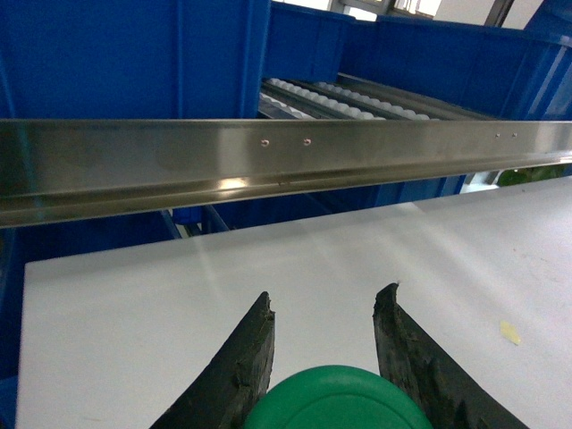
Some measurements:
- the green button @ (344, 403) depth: 6.6cm
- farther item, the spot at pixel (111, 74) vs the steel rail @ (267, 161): the steel rail @ (267, 161)
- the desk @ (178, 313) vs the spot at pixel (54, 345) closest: the spot at pixel (54, 345)
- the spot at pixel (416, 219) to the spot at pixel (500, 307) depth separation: 15.0cm
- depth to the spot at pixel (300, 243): 51.3cm
